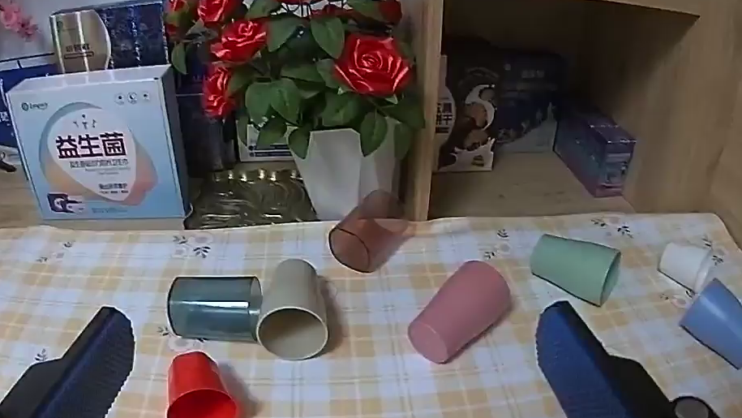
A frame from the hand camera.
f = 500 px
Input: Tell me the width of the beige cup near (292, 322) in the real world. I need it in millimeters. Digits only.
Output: 64
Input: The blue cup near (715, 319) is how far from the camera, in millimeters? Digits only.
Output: 435
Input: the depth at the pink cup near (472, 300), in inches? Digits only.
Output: 19
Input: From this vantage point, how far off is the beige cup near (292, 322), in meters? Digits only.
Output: 0.53
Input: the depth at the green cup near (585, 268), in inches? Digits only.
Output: 21
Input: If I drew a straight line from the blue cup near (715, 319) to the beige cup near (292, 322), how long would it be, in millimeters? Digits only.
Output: 501
